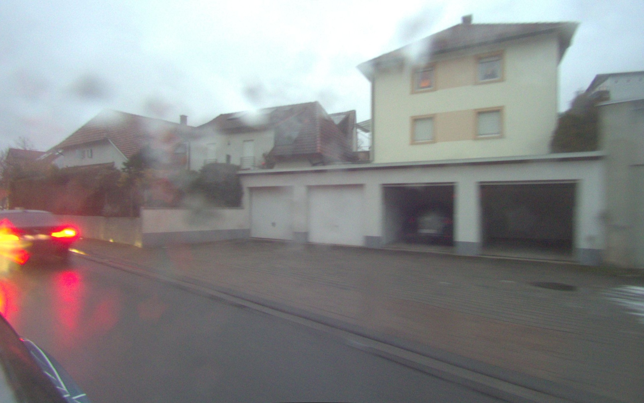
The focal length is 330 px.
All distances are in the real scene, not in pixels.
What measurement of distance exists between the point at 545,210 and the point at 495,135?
517 centimetres

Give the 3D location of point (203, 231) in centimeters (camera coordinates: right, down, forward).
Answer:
(-432, 115, 1273)

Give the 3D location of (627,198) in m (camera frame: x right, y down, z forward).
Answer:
(7.31, -0.03, 7.89)

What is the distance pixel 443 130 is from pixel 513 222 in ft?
20.9

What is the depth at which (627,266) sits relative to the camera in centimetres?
782

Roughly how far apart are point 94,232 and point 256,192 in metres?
7.28

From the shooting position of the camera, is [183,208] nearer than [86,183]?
Yes

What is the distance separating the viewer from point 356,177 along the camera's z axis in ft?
37.5

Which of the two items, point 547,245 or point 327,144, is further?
point 327,144

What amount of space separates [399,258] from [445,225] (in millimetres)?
2640

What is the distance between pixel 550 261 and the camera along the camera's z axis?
8829mm

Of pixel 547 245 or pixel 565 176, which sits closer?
pixel 565 176

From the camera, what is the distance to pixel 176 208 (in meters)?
12.2

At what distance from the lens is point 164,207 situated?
11.9 metres

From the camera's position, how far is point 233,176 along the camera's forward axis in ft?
45.5

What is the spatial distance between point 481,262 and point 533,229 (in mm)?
6803

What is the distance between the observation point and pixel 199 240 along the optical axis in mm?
12605

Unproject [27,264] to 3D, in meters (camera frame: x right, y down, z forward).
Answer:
(-6.44, 1.39, 7.42)

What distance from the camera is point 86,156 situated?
31110mm

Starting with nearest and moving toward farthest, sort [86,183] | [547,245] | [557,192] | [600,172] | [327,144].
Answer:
1. [600,172]
2. [547,245]
3. [557,192]
4. [86,183]
5. [327,144]

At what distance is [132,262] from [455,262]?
882cm

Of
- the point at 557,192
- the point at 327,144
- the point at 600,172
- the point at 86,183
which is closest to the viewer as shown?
the point at 600,172

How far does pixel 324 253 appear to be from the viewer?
10.5 m
